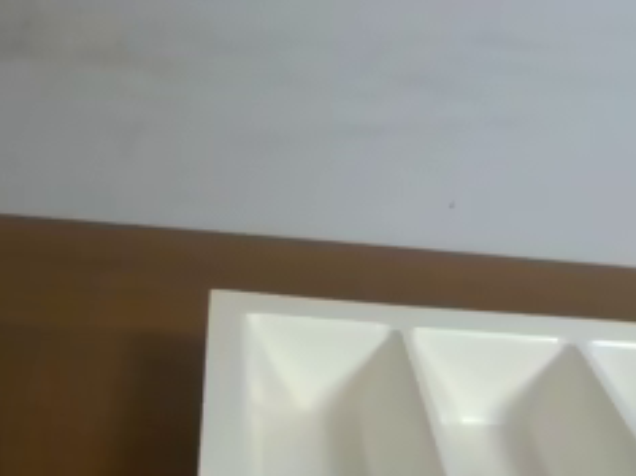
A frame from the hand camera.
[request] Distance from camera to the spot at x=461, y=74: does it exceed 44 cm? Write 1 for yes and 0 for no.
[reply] 1
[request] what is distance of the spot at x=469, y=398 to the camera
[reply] It's roughly 43.9 cm from the lens.
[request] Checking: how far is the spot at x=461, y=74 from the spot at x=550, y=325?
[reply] The distance is about 21.0 cm.
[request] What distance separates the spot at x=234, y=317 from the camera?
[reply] Maybe 41.0 cm.
